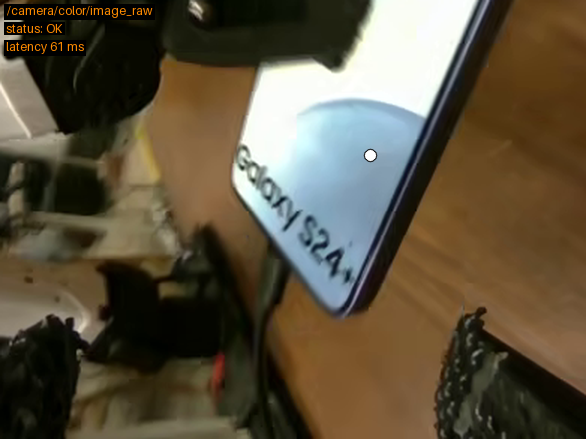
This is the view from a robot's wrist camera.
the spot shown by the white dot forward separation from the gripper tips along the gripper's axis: 3.4cm
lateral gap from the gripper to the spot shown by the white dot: 2.4cm to the right
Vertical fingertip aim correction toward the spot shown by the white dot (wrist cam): Up
